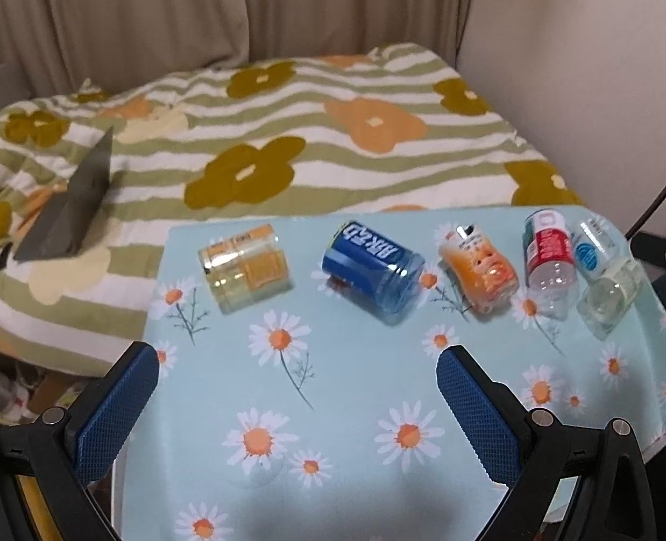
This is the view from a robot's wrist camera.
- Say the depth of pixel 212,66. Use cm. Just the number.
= 112.4
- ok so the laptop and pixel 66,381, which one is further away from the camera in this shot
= pixel 66,381
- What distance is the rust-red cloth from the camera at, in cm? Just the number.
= Not found
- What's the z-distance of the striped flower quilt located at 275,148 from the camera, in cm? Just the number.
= 76.3
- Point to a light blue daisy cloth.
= 355,433
